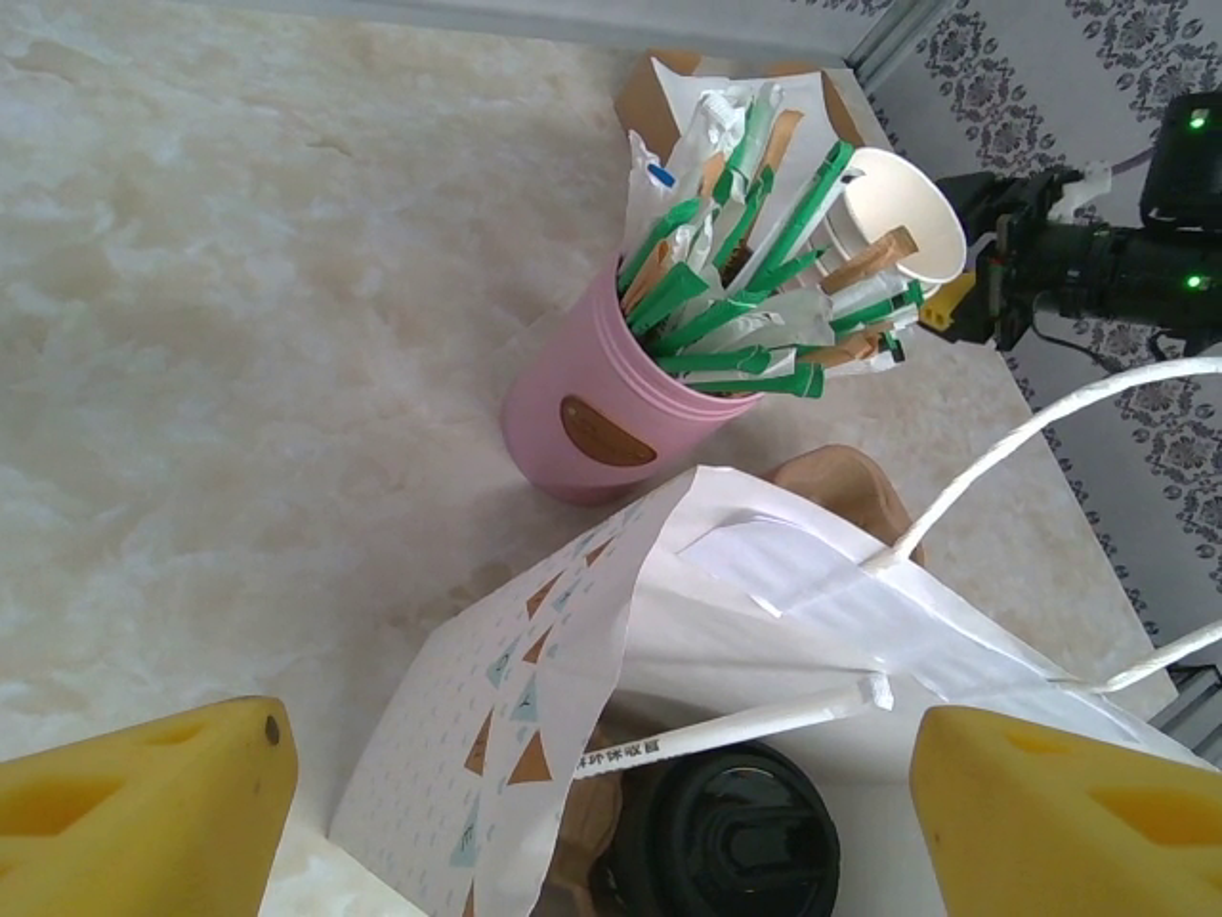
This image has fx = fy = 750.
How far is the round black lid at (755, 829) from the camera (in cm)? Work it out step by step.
Real size ~ 8.9 cm
Endpoints: (617, 829), (835, 829)
Apparent size = 835 - 617 = 218 px
Depth = focal length * real size / apparent size = 750 * 8.9 / 218 = 30.6 cm
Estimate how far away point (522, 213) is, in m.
0.542
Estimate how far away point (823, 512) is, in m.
0.194
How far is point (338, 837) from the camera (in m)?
0.324
